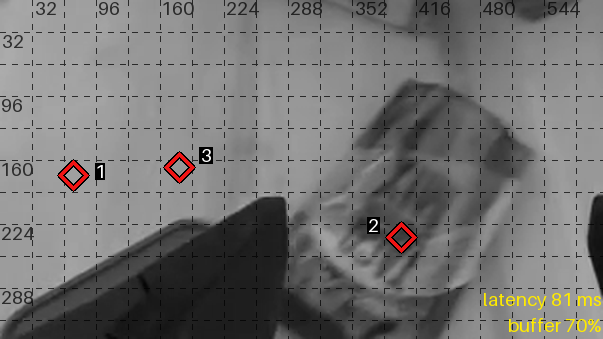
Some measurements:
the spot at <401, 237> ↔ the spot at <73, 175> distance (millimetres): 147
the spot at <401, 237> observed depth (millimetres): 259
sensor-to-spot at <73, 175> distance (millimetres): 288
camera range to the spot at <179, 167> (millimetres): 289
